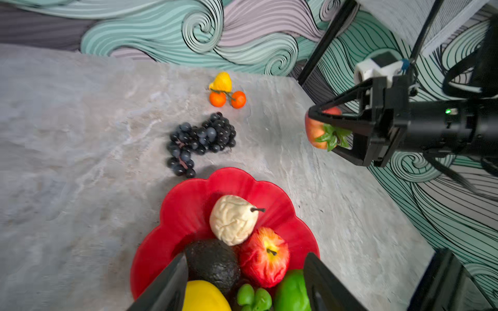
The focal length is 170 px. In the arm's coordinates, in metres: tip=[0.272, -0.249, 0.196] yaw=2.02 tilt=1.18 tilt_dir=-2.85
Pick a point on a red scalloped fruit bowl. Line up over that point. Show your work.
Red scalloped fruit bowl: pixel (188, 207)
Spot straight below the gripper: (202, 282)
Gap right in the picture ≈ -0.026 m
Gap up in the picture ≈ 0.089 m
Picture right, in the arm's axes = (cos(yaw), sin(yaw)) = (cos(2.02), sin(2.02)) = (-0.434, 0.901)
Picture up, in the arm's axes = (-sin(yaw), cos(yaw)) = (-0.901, -0.434)
Move = gap right × picture right + gap up × picture up = -0.026 × (-0.434, 0.901) + 0.089 × (-0.901, -0.434) = (-0.069, -0.062) m
Goal = tip + move = (0.272, -0.249) + (-0.069, -0.062) = (0.203, -0.311) m
Length of the move = √((-0.069)² + (-0.062)²) = 0.093 m
Already lined up (within 0.02 m)? 0.093 ≥ 0.02, so no
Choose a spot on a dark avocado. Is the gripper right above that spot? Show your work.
Dark avocado: pixel (213, 262)
Spot straight below the gripper: (202, 282)
Gap right in the picture ≈ 0.013 m
Gap up in the picture ≈ 0.020 m
Picture right, in the arm's axes = (cos(yaw), sin(yaw)) = (cos(2.02), sin(2.02)) = (-0.434, 0.901)
Picture up, in the arm's axes = (-sin(yaw), cos(yaw)) = (-0.901, -0.434)
Move = gap right × picture right + gap up × picture up = 0.013 × (-0.434, 0.901) + 0.020 × (-0.901, -0.434) = (-0.024, 0.003) m
Goal = tip + move = (0.272, -0.249) + (-0.024, 0.003) = (0.248, -0.246) m
Length of the move = √((-0.024)² + 0.003²) = 0.024 m
Lined up (within 0.02 m)? 0.024 ≥ 0.02, so no
